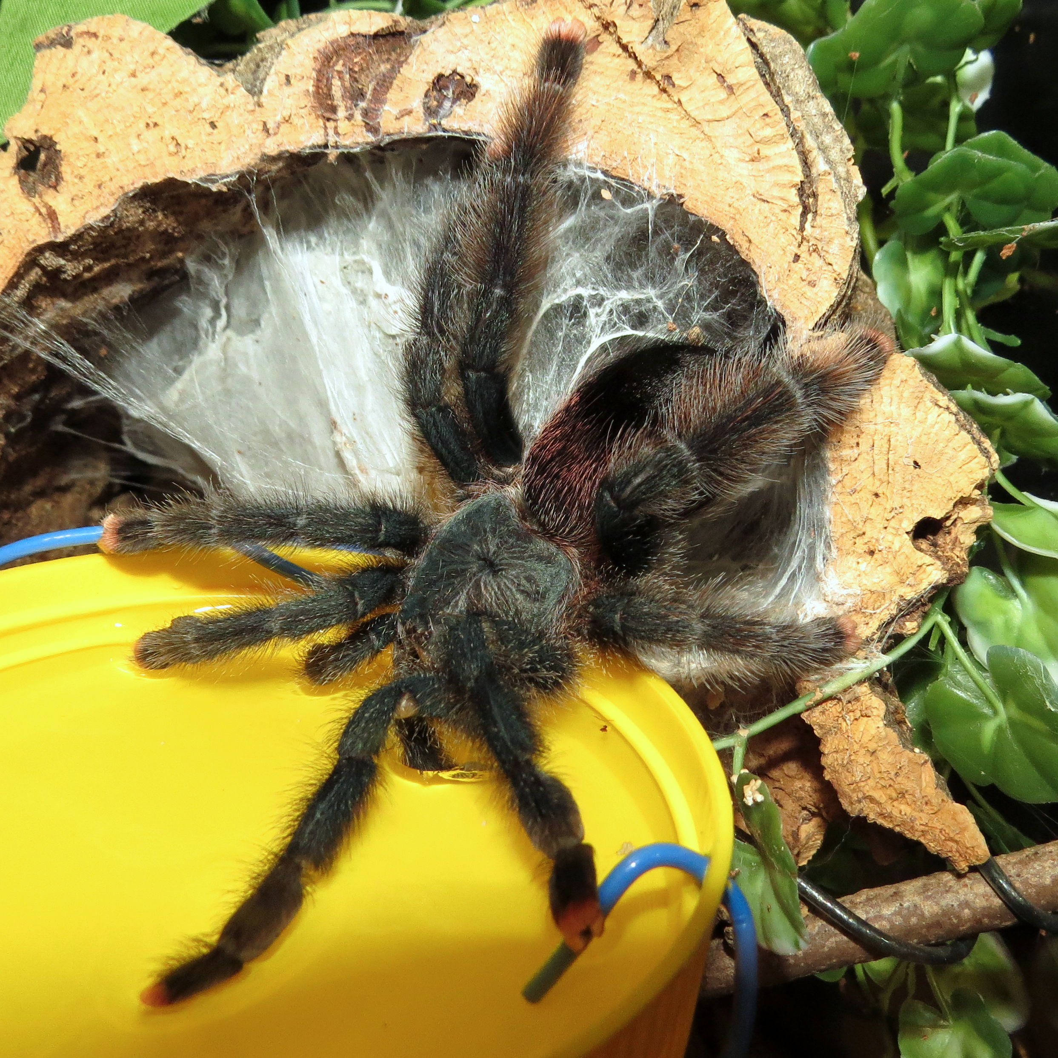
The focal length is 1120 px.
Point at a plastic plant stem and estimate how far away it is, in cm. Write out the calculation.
Pixel: (834, 684)
Opposite edges: (717, 749), (946, 597)
Apparent size = √((946 − 717)² + (749 − 597)²) = 275 px
Real size ≈ 3.4 cm
Depth = focal length × real size ÷ apparent size = 1120 × 3.4 ÷ 275 = 13.8 cm
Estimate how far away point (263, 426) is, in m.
0.18
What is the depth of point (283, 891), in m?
0.12
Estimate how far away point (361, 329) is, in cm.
16.8
